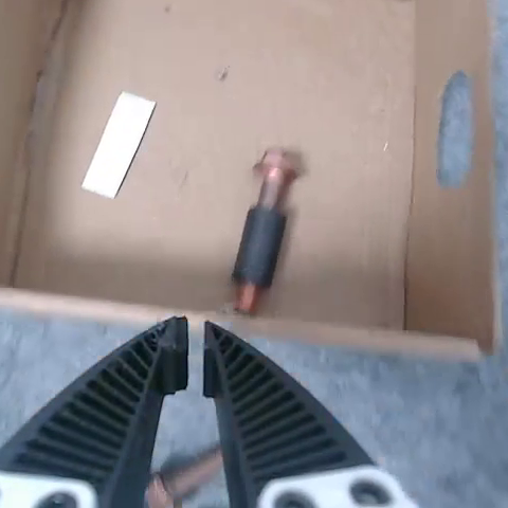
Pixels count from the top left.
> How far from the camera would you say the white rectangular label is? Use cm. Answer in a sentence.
The distance between the lens and the white rectangular label is 23.1 centimeters.
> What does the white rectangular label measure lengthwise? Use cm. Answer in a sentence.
In the real world, the longest dimension of the white rectangular label is about 5.3 centimeters.
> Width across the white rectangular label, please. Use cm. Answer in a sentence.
For the white rectangular label, the width is 1.8 centimeters.
